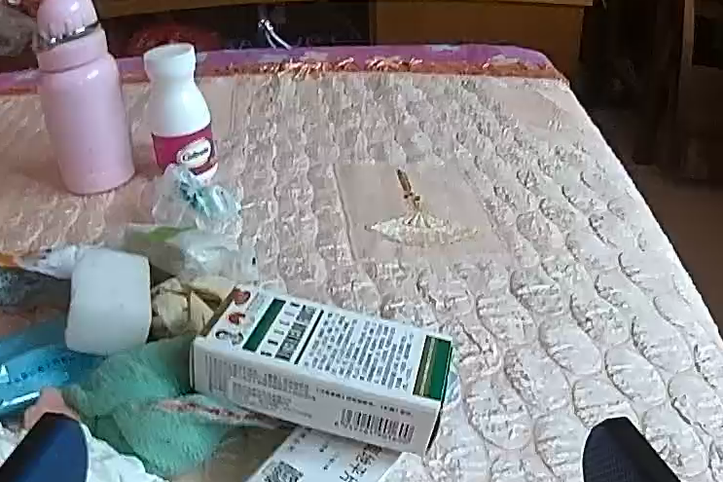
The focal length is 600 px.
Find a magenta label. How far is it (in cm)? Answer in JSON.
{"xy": [193, 151], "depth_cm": 46.2}
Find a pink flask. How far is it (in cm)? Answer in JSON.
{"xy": [79, 76], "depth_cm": 42.2}
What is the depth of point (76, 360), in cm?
28.6
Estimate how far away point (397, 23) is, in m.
1.397
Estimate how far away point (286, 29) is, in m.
1.521
